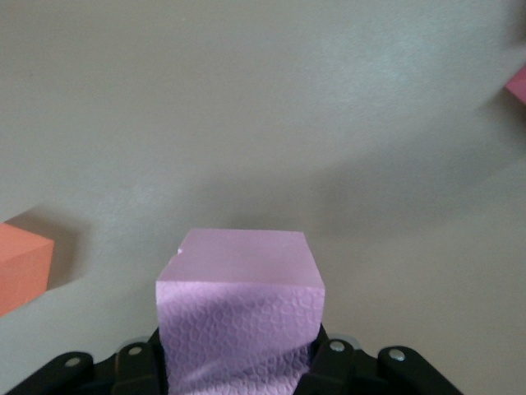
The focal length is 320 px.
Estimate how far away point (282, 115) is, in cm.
27.3
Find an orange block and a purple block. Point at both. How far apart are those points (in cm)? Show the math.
Orange block: at (26, 251), depth ≈ 29.5 cm
Purple block: at (242, 292), depth ≈ 11.6 cm
Offset across the image ≈ 21.5 cm
Depth offset = 29.5 - 11.6 = 17.9 cm
Distance = sqrt(offset across the image^2 + depth offset^2) = sqrt(21.5^2 + 17.9^2) = 28.0 cm
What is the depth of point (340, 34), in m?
0.256
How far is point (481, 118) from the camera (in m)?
0.252
